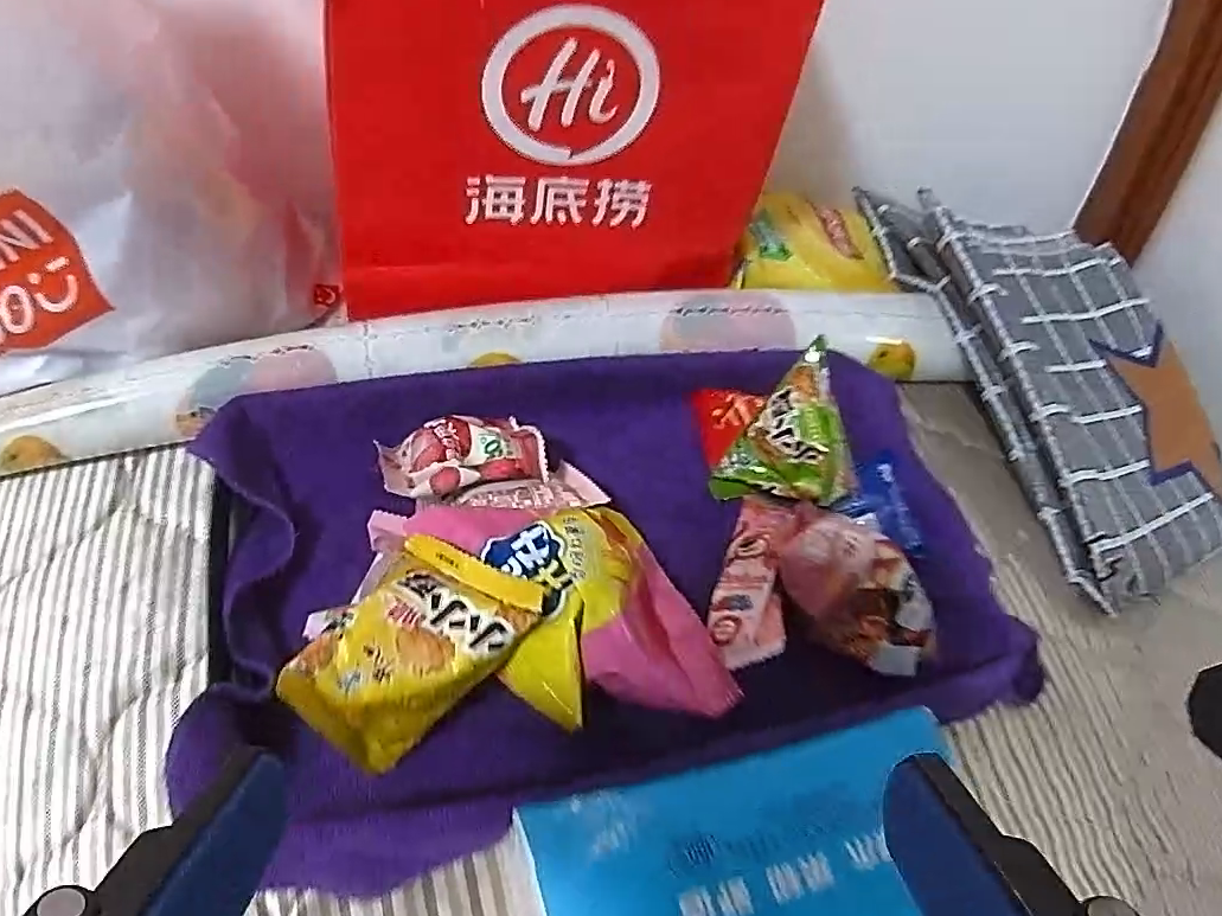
<question>If the photo is cropped starting at the lower edge, would the yellow crinkled snack packet at pixel <397, 660> be removed before the orange logo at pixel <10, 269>?</question>
<answer>Yes.</answer>
<question>Which way, right or left, would the orange logo travel in the picture if someone kicked it straight away from the yellow crinkled snack packet at pixel <397, 660>?</question>
<answer>Left.</answer>
<question>Ignoring the half of the frame that the orange logo is in, which half remains to look at, left or right?</question>
<answer>Right.</answer>
